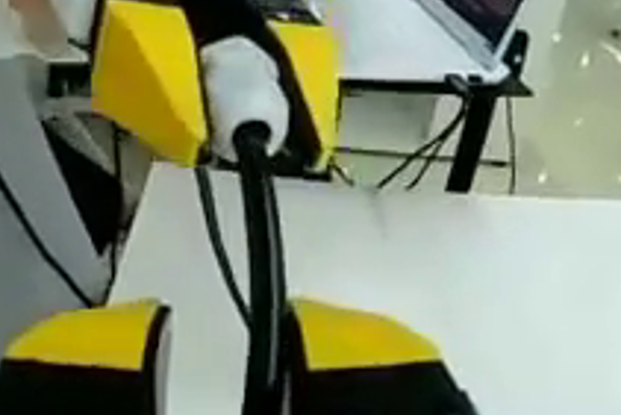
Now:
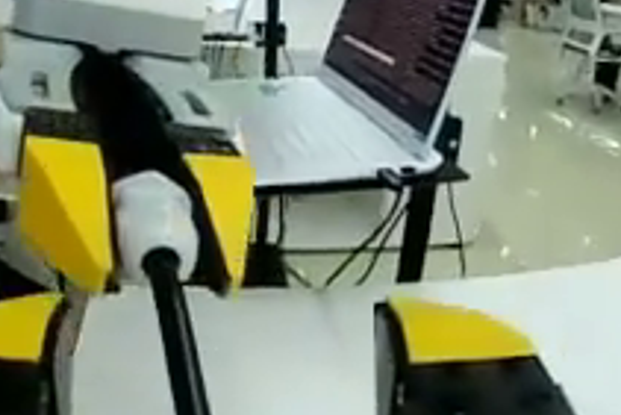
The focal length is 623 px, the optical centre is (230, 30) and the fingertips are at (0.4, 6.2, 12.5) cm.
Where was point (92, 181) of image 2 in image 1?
[181, 45]
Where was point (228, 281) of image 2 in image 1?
[319, 153]
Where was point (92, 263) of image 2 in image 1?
[186, 133]
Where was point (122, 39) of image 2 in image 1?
out of view
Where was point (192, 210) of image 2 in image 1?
[281, 80]
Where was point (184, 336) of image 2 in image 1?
[269, 222]
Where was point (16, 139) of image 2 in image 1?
[91, 1]
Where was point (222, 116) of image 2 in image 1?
out of view
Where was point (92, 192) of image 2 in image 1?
[182, 57]
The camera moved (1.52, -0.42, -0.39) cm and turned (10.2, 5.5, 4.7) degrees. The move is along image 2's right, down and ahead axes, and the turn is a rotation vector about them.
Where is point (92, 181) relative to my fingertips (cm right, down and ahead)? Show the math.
Same point in image 1: (181, 45)
Lens distortion: too large to triangulate
Depth by eye ~ 15.2 cm
Right of the camera ~ -3.5 cm
Down from the camera ~ 3.8 cm
Offset = (right, down, depth) - fingertips = (-3.5, 3.8, 15.2) - (0.4, 6.2, 12.5) = (-3.9, -2.4, 2.7) cm
Between the fingers? no
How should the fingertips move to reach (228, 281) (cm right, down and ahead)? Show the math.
Same point in image 1: (319, 153)
Lens distortion: too large to triangulate
Depth by eye ~ 13.9 cm
Right of the camera ~ -0.1 cm
Down from the camera ~ 6.0 cm
Offset = (right, down, depth) - fingertips = (-0.1, 6.0, 13.9) - (0.4, 6.2, 12.5) = (-0.5, -0.2, 1.4) cm
Between the fingers? maybe
